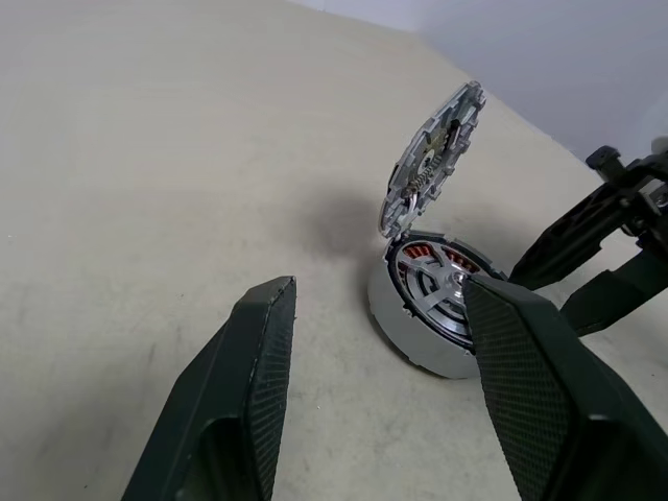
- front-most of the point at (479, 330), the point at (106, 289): The point at (479, 330)
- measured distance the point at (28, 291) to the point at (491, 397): 0.187 metres
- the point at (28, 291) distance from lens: 0.176 metres
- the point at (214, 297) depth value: 0.210 metres
